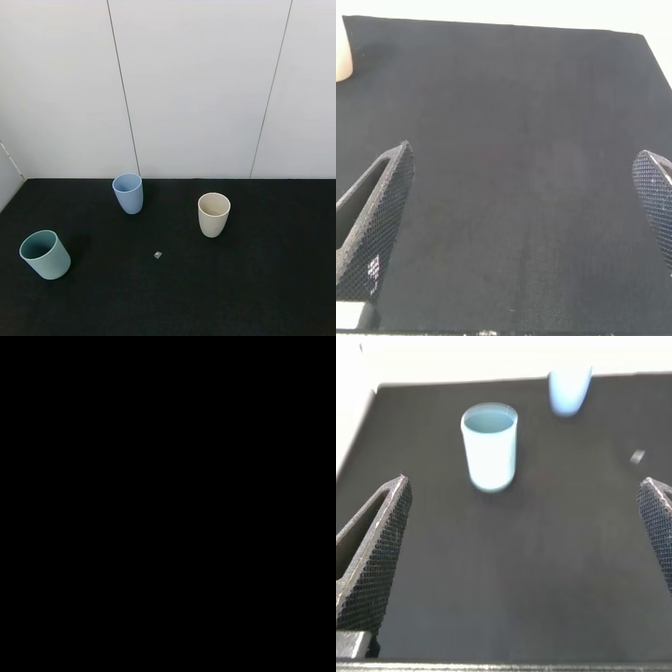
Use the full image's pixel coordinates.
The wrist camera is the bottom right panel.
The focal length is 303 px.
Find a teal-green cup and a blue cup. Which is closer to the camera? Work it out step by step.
Teal-green cup: pixel (489, 446), depth ≈ 36.9 cm
Blue cup: pixel (570, 389), depth ≈ 52.4 cm
Depths: 36.9 < 52.4
Closer to the camera: teal-green cup
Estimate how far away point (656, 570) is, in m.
0.34
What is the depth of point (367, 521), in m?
0.10
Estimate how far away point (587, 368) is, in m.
0.50
